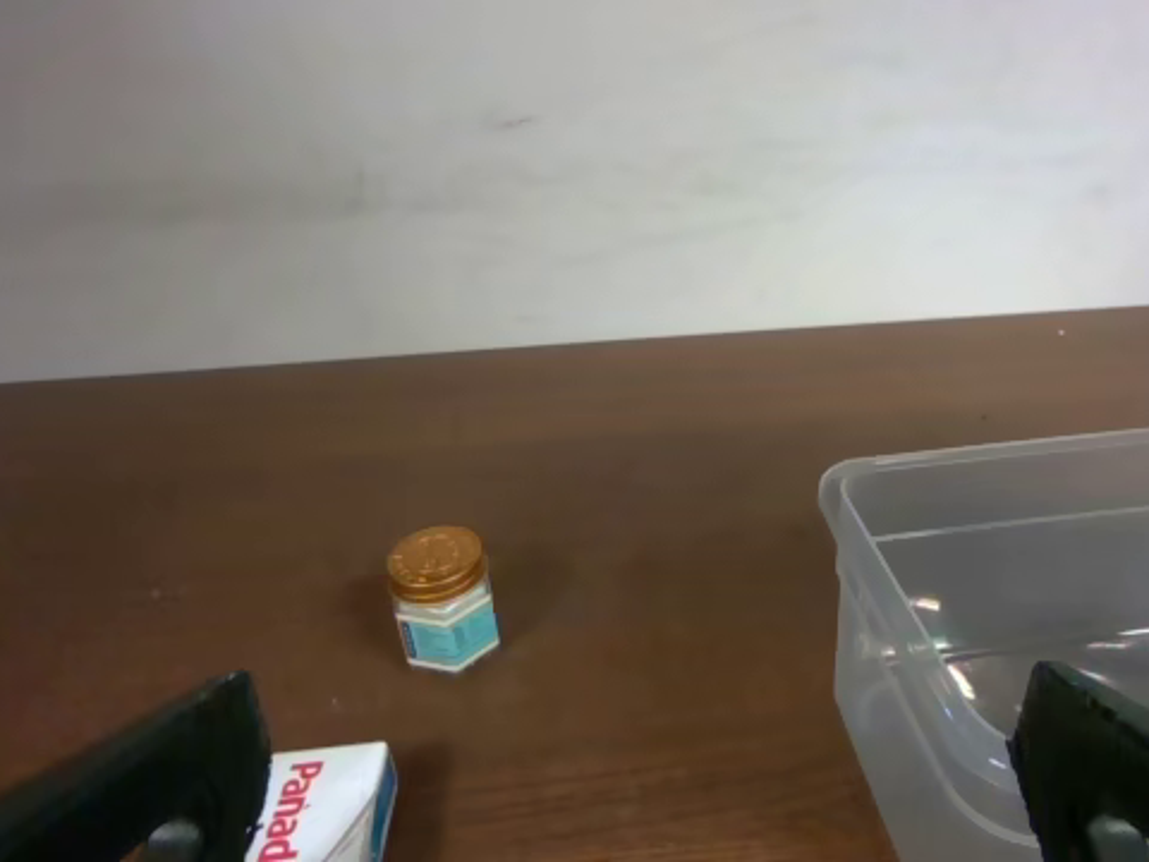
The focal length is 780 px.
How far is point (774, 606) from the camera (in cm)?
35.5
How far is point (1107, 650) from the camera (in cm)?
32.1
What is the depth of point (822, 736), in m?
0.293
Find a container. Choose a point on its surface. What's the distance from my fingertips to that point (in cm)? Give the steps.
Where the fingertips would meet: pixel (640, 707), depth: about 9.5 cm
Container: pixel (436, 563), depth: about 30.8 cm
Ahead = object depth - fingertip depth = 30.8 - 9.5 = 21.3 cm
Right of the fingertips: about -8.3 cm
Down from the fingertips: about 1.8 cm
Straight-line distance = sqrt(ahead^2 + right^2 + down^2) = sqrt(21.3^2 + (-8.3)^2 + 1.8^2) = 22.9 cm
